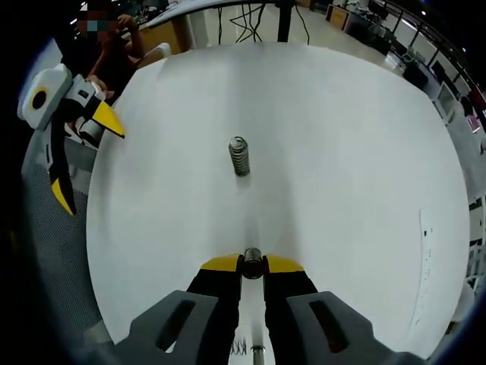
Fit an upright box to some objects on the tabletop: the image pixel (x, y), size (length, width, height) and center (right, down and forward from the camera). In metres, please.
- metal spring: [238, 147], [0.016, 0.012, 0.058], [-0.002, -0.020, 0.150] m

